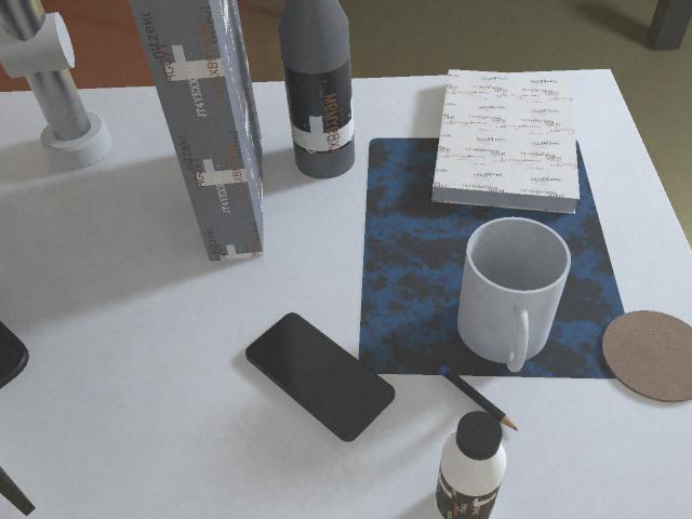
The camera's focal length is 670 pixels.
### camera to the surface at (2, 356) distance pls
about 0.659 m

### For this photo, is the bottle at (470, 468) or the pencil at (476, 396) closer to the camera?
the bottle

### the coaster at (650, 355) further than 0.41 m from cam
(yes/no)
yes

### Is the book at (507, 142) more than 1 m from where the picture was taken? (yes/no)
no

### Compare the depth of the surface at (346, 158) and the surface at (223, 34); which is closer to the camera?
the surface at (223, 34)

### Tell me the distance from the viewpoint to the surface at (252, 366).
about 0.650 m

